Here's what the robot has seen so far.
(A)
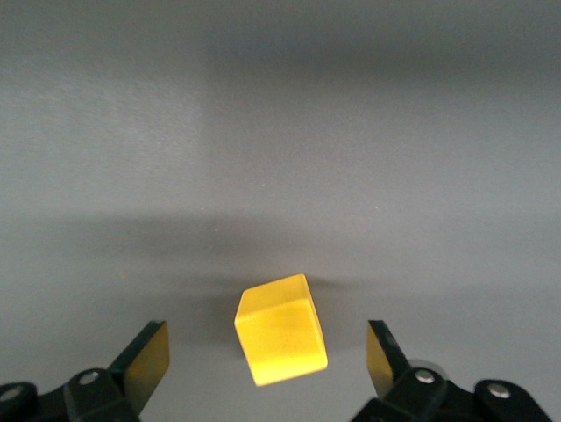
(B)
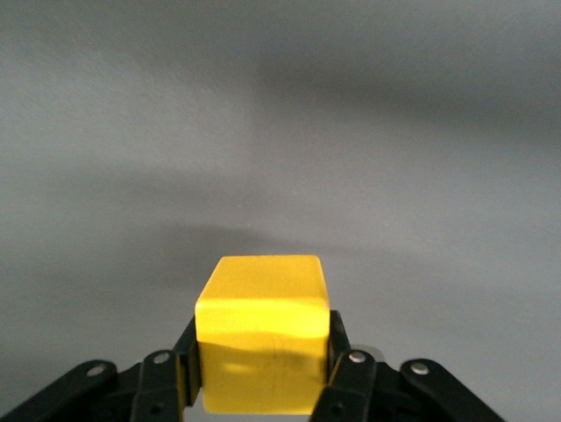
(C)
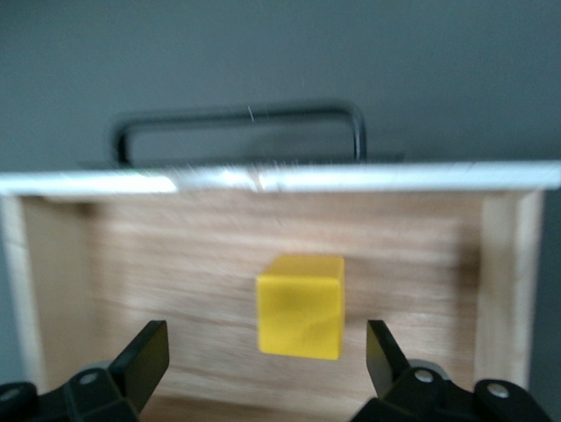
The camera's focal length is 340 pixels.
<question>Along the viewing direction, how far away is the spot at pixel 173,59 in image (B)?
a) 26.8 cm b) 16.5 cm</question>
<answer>a</answer>
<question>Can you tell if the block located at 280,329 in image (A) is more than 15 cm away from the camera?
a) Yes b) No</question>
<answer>a</answer>
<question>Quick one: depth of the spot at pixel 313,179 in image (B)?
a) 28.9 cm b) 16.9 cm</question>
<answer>a</answer>
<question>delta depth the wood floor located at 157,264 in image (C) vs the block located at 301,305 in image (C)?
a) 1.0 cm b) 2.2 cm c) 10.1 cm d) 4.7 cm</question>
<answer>c</answer>
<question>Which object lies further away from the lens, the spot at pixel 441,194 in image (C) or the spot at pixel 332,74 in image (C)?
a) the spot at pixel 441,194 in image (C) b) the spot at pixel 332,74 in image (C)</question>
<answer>b</answer>
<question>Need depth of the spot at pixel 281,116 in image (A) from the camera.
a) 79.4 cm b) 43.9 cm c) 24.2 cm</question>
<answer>c</answer>
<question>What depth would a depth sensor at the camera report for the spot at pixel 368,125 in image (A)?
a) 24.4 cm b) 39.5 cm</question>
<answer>a</answer>
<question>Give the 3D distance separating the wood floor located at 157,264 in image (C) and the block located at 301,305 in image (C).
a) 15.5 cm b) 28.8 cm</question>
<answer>a</answer>
